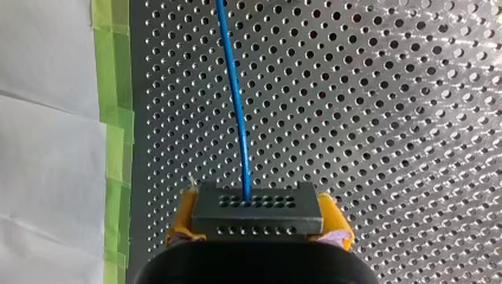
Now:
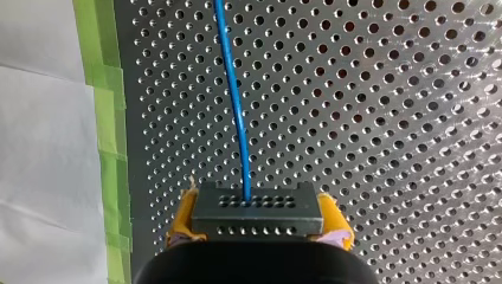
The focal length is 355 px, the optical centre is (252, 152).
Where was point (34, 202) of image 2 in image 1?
[38, 219]
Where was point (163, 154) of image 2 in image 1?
[164, 184]
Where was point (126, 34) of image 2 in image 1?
[139, 84]
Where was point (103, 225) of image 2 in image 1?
[103, 243]
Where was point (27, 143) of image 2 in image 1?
[38, 167]
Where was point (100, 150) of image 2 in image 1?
[107, 178]
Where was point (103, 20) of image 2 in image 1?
[120, 71]
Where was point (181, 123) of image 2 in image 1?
[181, 159]
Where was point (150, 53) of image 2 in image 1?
[159, 101]
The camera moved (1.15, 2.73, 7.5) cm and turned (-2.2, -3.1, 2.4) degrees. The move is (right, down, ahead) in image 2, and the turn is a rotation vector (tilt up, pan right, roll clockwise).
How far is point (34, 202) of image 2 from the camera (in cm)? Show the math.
Same point in image 1: (38, 219)
Lens distortion: small
Corrected for the turn = (38, 219) rotated by (2.2, 3.1, -2.4) degrees = (67, 211)
Disparity in x = 67 - 34 = 33 px
Pixels from centre = 67 - 252 = -185 px
Depth = (focal length · move right - pixels from centre · move ahead) / disparity = (355 · 1.15 - (-185) · 7.5) / 33 = (408.25 - (-1387.5)) / 33 = 1795.75 / 33 = 54.4 cm
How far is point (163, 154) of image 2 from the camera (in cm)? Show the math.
Same point in image 1: (164, 184)
Lens distortion: small
Corrected for the turn = (164, 184) rotated by (2.2, 3.1, -2.4) degrees = (185, 173)
Disparity in x = 185 - 163 = 22 px
Pixels from centre = 185 - 252 = -67 px
Depth = (focal length · move right - pixels from centre · move ahead) / disparity = (355 · 1.15 - (-67) · 7.5) / 22 = (408.25 - (-502.5)) / 22 = 910.75 / 22 = 41.4 cm
